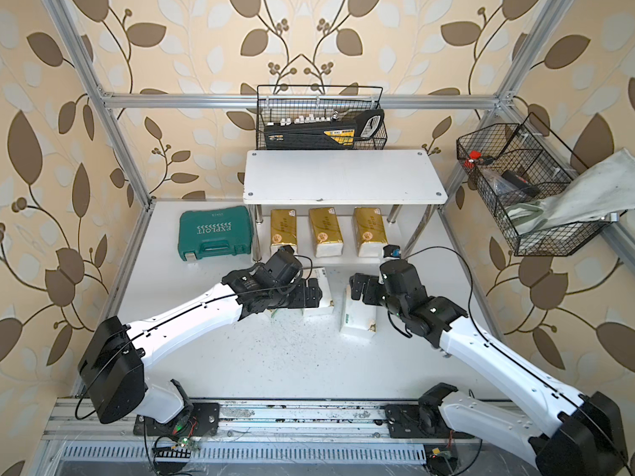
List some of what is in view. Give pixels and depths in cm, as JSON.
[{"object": "side black wire basket", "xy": [494, 160], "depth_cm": 90.4}, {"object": "green plastic tool case", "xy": [205, 233], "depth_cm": 106.6}]
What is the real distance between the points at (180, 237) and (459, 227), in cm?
104.9
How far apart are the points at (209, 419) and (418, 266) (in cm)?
77.5
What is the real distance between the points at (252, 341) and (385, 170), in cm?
59.4
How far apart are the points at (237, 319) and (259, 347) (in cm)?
38.1
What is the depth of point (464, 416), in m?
0.59
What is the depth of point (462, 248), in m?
1.15
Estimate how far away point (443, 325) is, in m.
0.54
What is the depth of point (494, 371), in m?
0.48
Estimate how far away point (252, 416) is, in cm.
76.8
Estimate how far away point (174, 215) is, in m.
1.19
